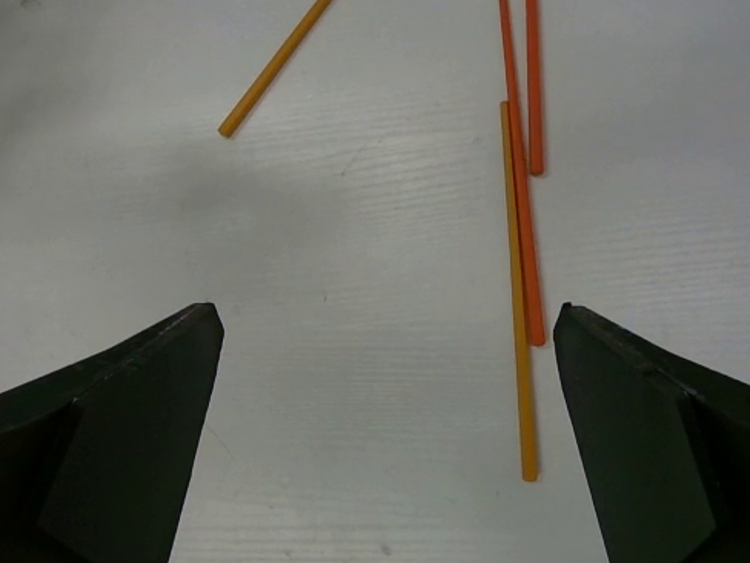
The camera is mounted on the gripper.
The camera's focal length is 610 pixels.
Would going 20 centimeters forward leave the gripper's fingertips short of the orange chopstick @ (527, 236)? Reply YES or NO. NO
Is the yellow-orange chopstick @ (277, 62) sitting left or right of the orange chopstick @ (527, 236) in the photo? left
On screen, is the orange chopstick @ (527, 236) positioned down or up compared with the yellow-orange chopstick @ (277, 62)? down
